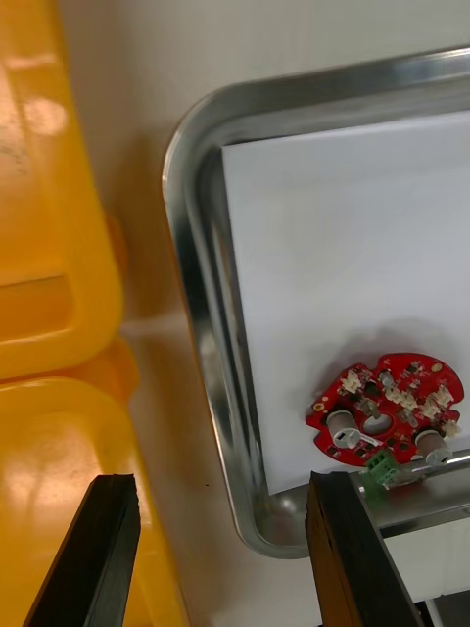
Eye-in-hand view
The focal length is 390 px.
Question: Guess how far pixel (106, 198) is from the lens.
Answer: about 0.184 m

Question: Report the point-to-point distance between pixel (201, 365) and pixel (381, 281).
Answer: about 0.109 m

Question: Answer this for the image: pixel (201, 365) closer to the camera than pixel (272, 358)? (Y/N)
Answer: Y

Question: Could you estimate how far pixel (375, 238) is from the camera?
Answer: about 0.203 m

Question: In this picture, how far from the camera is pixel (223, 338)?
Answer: about 0.195 m

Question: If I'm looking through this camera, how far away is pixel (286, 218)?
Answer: about 0.193 m

